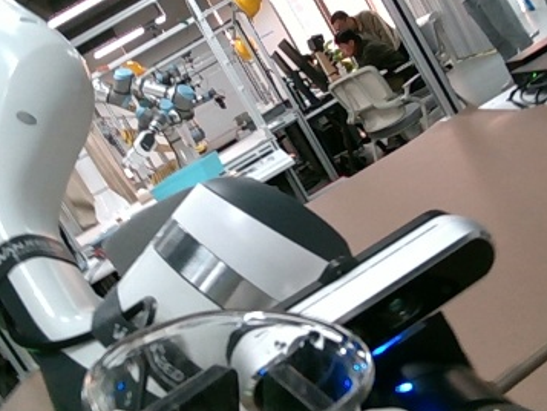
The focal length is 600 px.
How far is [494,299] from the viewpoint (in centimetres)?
56.4

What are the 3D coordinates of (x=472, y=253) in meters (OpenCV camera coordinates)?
(0.066, 0.016, 0.196)

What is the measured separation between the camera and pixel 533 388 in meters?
0.43

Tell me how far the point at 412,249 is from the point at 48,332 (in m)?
0.26

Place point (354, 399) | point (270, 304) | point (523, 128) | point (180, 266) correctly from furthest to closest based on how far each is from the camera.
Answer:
point (523, 128) > point (180, 266) > point (270, 304) > point (354, 399)

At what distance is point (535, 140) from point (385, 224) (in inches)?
10.64

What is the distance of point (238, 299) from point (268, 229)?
0.04 meters

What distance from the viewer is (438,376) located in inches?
7.53

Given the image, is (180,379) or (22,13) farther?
(22,13)

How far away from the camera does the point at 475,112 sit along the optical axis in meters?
1.29

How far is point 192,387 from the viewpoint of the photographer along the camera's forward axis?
5.33 inches

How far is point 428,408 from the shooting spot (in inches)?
7.24

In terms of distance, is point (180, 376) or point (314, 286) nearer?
point (180, 376)

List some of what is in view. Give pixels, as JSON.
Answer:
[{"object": "clear cup", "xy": [238, 382]}]

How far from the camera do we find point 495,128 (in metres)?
1.10

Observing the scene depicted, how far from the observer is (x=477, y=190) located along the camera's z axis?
2.786 ft

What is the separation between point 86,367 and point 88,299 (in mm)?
51

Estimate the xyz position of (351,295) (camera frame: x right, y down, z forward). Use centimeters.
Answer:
(2.6, 2.9, 19.6)
